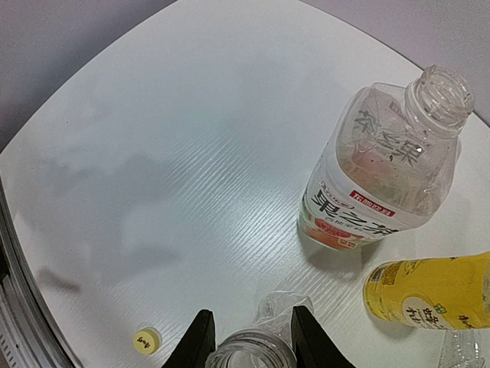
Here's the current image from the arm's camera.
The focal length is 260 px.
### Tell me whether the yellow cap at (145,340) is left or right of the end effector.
left

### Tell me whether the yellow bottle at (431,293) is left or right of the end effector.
right

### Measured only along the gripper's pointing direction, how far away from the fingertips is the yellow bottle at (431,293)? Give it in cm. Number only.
2.7

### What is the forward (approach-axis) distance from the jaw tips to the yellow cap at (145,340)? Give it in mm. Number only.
90

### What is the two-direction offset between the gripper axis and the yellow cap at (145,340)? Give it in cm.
left: 11.3 and down: 19.4

